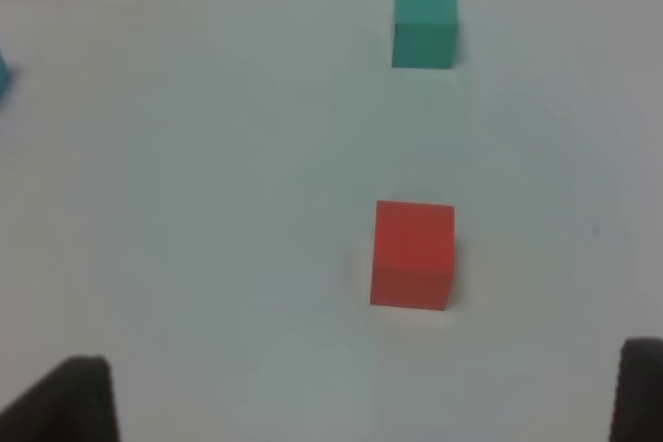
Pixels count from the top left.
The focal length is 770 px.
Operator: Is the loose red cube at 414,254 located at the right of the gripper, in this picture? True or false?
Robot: True
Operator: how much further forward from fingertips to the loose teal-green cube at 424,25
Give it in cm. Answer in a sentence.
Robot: Along the gripper's pointing direction, the loose teal-green cube at 424,25 lies ahead of the fingertips by 39.5 cm.
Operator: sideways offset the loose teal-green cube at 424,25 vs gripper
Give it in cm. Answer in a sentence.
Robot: The lateral shift required before the jaws line up with the loose teal-green cube at 424,25 is 6.9 cm to the right.
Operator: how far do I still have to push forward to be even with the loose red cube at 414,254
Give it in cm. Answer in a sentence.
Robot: The approach-axis offset between the TCP and the loose red cube at 414,254 is 23.5 cm.
